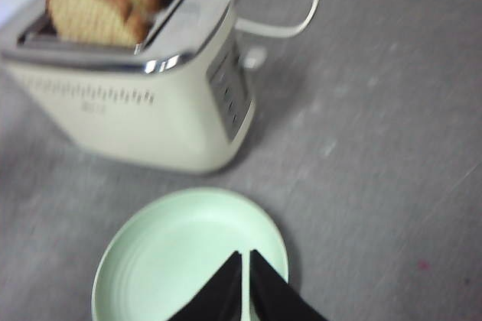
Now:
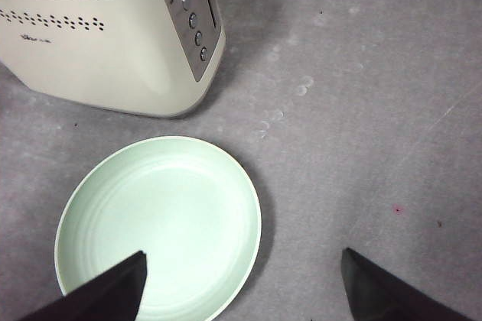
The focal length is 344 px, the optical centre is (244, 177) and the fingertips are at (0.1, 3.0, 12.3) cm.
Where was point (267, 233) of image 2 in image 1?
[294, 283]
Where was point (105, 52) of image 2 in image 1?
[152, 120]
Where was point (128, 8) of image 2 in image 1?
[175, 87]
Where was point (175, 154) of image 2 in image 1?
[207, 208]
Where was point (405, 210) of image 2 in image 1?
[431, 266]
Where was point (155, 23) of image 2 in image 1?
[196, 97]
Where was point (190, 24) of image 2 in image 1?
[225, 97]
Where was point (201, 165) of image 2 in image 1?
[231, 217]
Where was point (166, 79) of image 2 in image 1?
[202, 141]
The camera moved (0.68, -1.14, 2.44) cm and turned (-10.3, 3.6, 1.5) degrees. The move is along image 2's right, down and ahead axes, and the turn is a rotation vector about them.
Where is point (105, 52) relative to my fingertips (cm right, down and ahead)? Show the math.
In image 1: (152, 120)
Lens distortion: small, but the parallax is too slight for a reliable depth
Estimated depth ≈ 30.5 cm
Right of the camera ≈ -12.1 cm
Down from the camera ≈ -11.1 cm
Offset = (right, down, depth) − fingertips = (-12.1, -11.1, 30.5) − (0.1, 3.0, 12.3) = (-12.2, -14.1, 18.2) cm
Would closing now pinch that exact spot? no
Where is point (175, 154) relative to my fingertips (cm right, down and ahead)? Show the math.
In image 1: (207, 208)
Lens distortion: small
Corrected for the turn = (207, 208) rotated by (10.3, -3.6, -1.5) degrees = (185, 147)
Parallax in x = 185 − 175 = 10 px
Pixels from centre = 185 − 244 = -59 px
Depth = (focal length × move right − pixels from centre × move ahead) / parallax = (344 × 0.68 − (-59) × 2.44) / 10 = (233.92 − (-143.96)) / 10 = 377.88 / 10 = 37.8 cm
Right of the camera = (x − centre x) × depth / focal length = (175 − 244) × 37.8 / 344 = -7.6 cm
Down from the camera = (y − centre y) × depth / focal length = (154 − 177) × 37.8 / 344 = -2.5 cm
Offset = (right, down, depth) − fingertips = (-7.6, -2.5, 37.8) − (0.1, 3.0, 12.3) = (-7.7, -5.5, 25.5) cm
Would closing now pinch that exact spot? no
